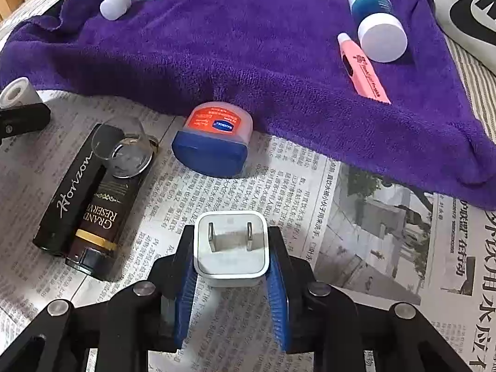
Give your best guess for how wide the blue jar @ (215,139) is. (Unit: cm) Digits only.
3

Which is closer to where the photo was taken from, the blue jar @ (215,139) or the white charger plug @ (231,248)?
white charger plug

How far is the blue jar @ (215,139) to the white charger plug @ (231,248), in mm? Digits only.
53

